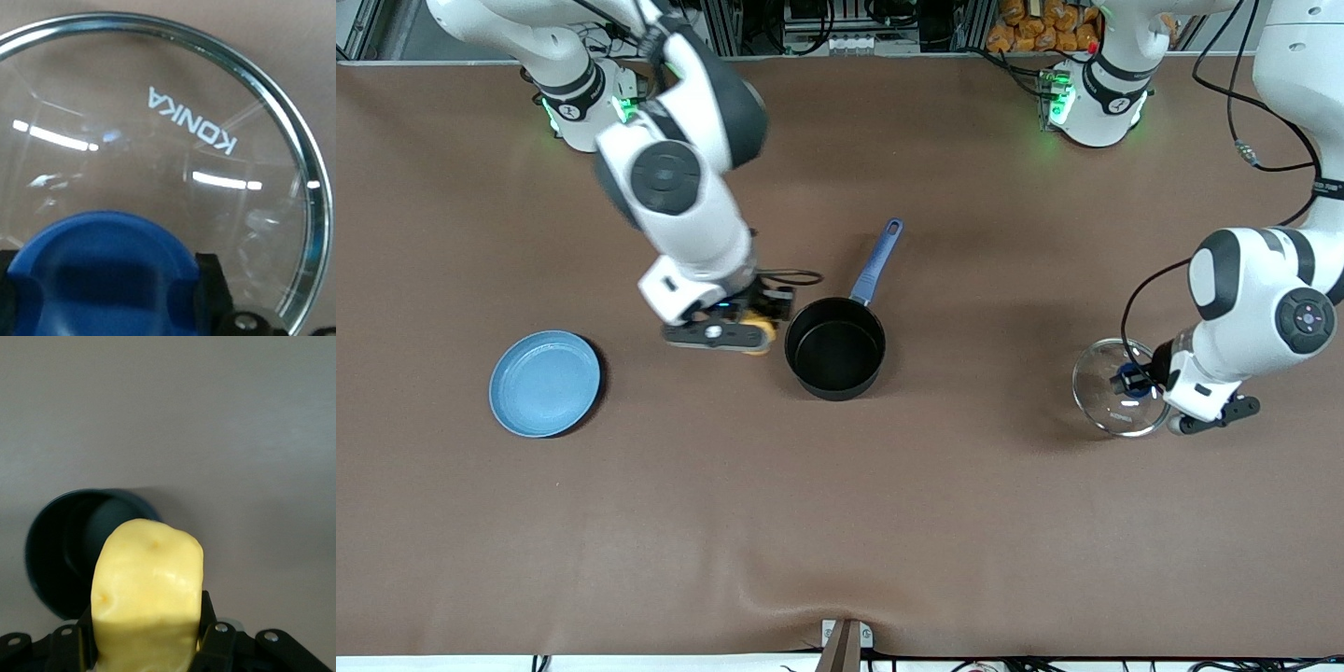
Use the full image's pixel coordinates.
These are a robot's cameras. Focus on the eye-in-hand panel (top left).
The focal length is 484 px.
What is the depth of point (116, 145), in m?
0.20
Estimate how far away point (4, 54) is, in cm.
16.8
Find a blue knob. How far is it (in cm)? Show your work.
Pixel: (103, 300)
Edges: (17, 308), (195, 305)
Size in pixels = √((195 − 17)² + (308 − 305)²) = 178 px
True size ≈ 5.0 cm
Depth = focal length × true size ÷ size in pixels = 484 × 5.0 ÷ 178 = 13.6 cm
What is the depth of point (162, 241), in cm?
13.1
